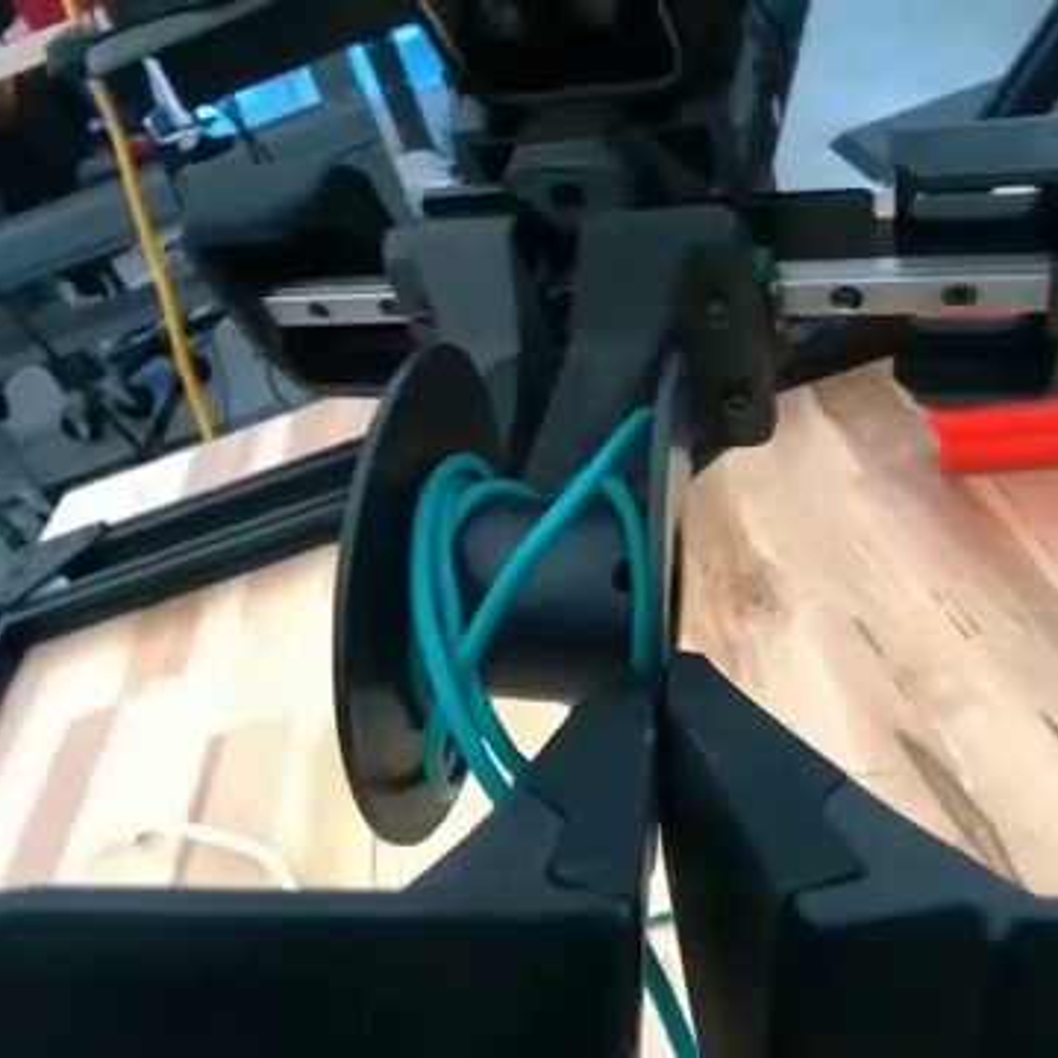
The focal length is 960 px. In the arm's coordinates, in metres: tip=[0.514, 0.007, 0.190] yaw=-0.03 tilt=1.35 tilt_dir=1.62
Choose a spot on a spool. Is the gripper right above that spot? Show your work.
Spool: at (565, 559)
Where the gripper would land: below the picture
Gap right in the picture ≈ -0.010 m
Gap up in the picture ≈ 0.023 m
Picture right, in the arm's axes = (cos(yaw), sin(yaw)) = (cos(-0.03), sin(-0.03)) = (1.000, -0.030)
Picture up, in the arm's axes = (-sin(yaw), cos(yaw)) = (0.030, 1.000)
Move = gap right × picture right + gap up × picture up = -0.010 × (1.000, -0.030) + 0.023 × (0.030, 1.000) = (-0.009, 0.023) m
New position = tip + move = (0.514, 0.007) + (-0.009, 0.023) = (0.505, 0.030) m
Length of the move = √((-0.009)² + 0.023²) = 0.025 m
Lined up (within 0.02 m)? 0.025 ≥ 0.02, so no
